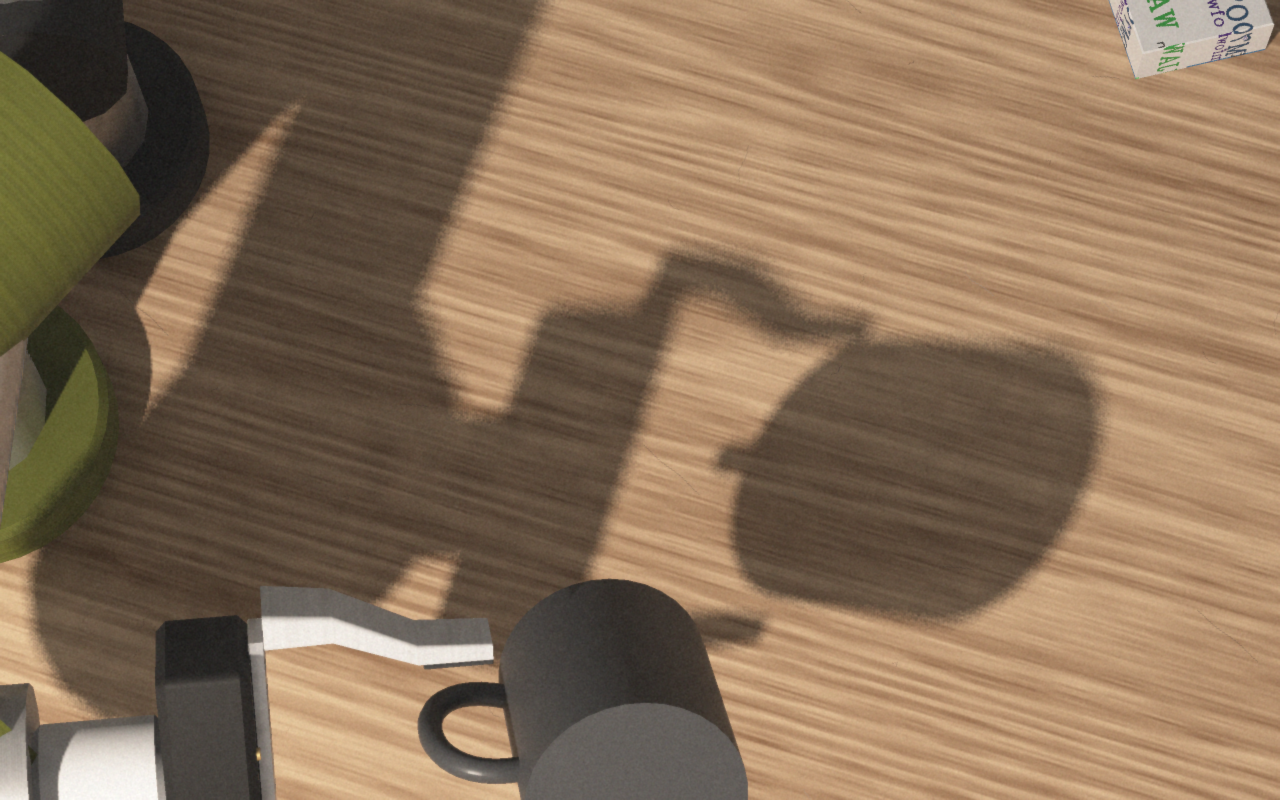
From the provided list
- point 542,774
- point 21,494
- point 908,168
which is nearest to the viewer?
point 542,774

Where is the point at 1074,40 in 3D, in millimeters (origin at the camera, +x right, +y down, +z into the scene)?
(221, -183, 1508)

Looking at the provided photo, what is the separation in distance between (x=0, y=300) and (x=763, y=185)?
1.689 feet

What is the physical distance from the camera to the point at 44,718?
1388mm

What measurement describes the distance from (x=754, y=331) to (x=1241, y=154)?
10.33 inches

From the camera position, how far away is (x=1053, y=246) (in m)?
1.466

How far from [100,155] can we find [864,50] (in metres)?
0.542

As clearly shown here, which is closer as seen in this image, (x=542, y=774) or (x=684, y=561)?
(x=542, y=774)

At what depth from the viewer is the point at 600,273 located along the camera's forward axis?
146.6cm

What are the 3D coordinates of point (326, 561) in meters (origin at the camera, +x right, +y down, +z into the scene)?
(-0.150, 0.077, 1.413)

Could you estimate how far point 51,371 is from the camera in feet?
4.641

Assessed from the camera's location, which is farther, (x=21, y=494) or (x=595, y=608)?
(x=21, y=494)

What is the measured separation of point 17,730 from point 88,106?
1.118ft

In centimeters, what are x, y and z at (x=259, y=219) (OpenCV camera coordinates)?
(-19.0, -9.0, 148.0)

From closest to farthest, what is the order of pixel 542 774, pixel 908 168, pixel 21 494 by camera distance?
1. pixel 542 774
2. pixel 21 494
3. pixel 908 168

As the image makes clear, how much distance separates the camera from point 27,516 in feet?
4.553

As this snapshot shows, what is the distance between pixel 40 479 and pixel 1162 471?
1.751 feet

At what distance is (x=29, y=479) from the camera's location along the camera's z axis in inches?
54.90

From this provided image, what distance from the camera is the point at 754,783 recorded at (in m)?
1.369

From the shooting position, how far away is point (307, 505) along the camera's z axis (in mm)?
1424

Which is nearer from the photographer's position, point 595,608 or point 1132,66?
point 595,608

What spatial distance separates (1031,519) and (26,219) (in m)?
0.552

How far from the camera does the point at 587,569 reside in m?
1.409
